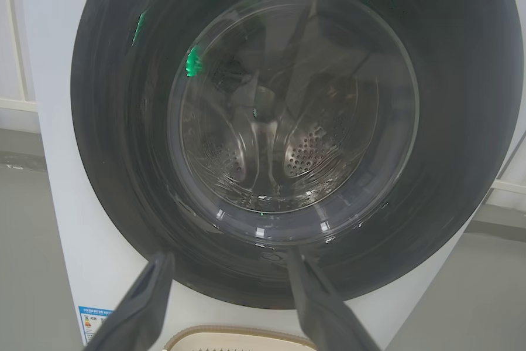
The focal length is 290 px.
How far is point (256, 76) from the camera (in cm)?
33.2
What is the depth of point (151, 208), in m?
0.360
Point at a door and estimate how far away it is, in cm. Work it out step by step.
Position in the image: (110, 146)
Opposite edges: (80, 154), (505, 154)
Size in the image = 505 - 80 = 425 px
True size: about 45.4 cm
Depth = focal length * true size / size in the image = 290 * 45.4 / 425 = 31.0 cm
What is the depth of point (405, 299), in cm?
47.6
